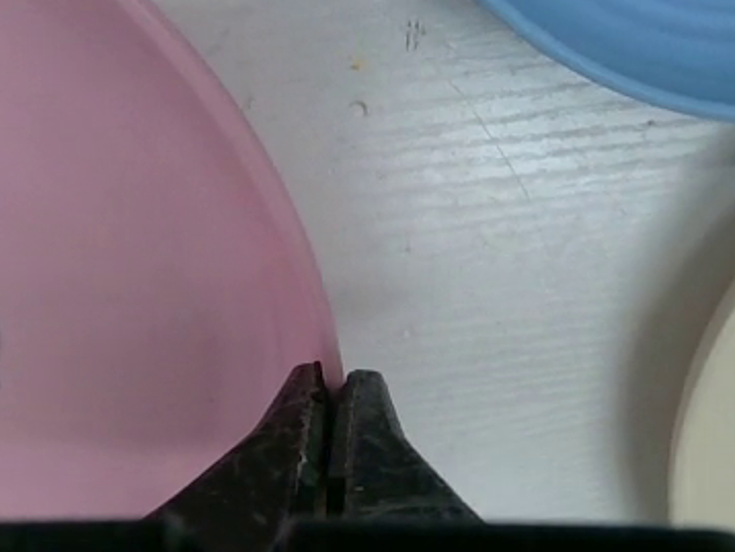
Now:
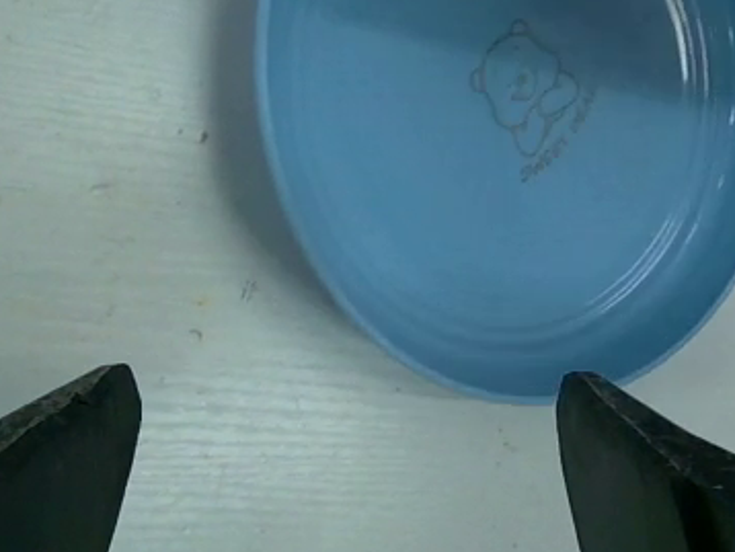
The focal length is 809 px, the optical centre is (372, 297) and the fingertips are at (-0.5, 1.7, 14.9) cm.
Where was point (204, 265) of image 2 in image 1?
[347, 16]
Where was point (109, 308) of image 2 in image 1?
[246, 100]
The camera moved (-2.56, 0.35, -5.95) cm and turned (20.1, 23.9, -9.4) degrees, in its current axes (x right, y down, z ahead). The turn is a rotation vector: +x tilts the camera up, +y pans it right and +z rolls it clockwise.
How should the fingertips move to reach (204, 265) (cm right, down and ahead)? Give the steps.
Same point in image 1: (347, 16)
Lens distortion: small
With the camera's turn undone = (347, 16) rotated by (-20.1, -23.9, 9.4) degrees = (21, 272)
Shift in x = 21 - 204 = -183 px
Pixels from centre = 21 - 372 = -351 px
Depth = (focal length × move right - pixels from centre × move ahead) / shift = (809 × (-2.56) - (-351) × (-5.95)) / (-183) = (-2071.04 - 2088.45) / (-183) = -4159.49 / (-183) = 22.7 cm
Right of the camera = (x - centre x) × depth / focal length = (204 - 372) × 22.7 / 809 = -4.7 cm
Down from the camera = (y - centre y) × depth / focal length = (265 - 297) × 22.7 / 809 = -0.9 cm
From the fingertips = (right, down, depth) - fingertips = (-4.7, -0.9, 22.7) - (-0.5, 1.7, 14.9) = (-4.2, -2.6, 7.8) cm
Would closing now pinch that exact spot? no
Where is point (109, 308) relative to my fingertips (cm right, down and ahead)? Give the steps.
Same point in image 1: (246, 100)
Lens distortion: small
With the camera's turn undone = (246, 100) rotated by (-20.1, -23.9, 9.4) degrees = (-123, 332)
Shift in x = -123 - 109 = -232 px
Pixels from centre = -123 - 372 = -495 px
Depth = (focal length × move right - pixels from centre × move ahead) / shift = (809 × (-2.56) - (-495) × (-5.95)) / (-232) = (-2071.04 - 2945.25) / (-232) = -5016.29 / (-232) = 21.6 cm
Right of the camera = (x - centre x) × depth / focal length = (109 - 372) × 21.6 / 809 = -7.0 cm
Down from the camera = (y - centre y) × depth / focal length = (308 - 297) × 21.6 / 809 = 0.3 cm
From the fingertips = (right, down, depth) - fingertips = (-7.0, 0.3, 21.6) - (-0.5, 1.7, 14.9) = (-6.5, -1.4, 6.7) cm
Would closing now pinch that exact spot? no
